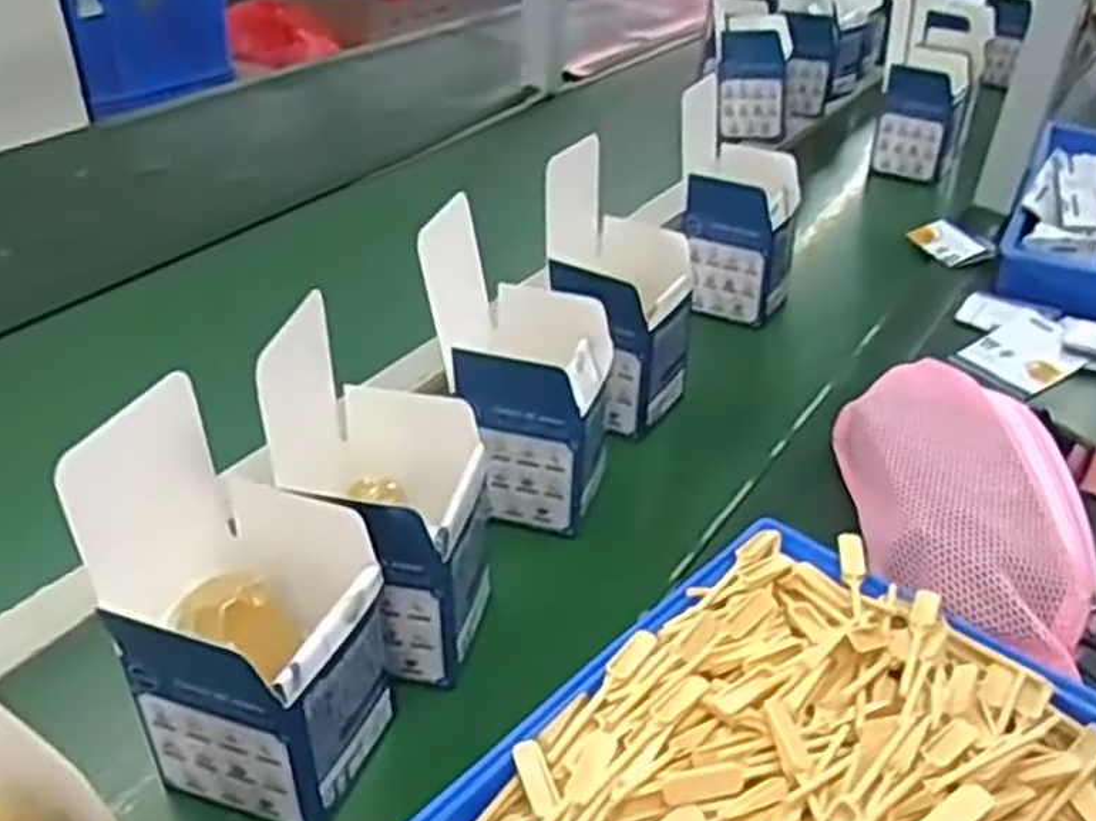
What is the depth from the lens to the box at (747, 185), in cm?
84.9
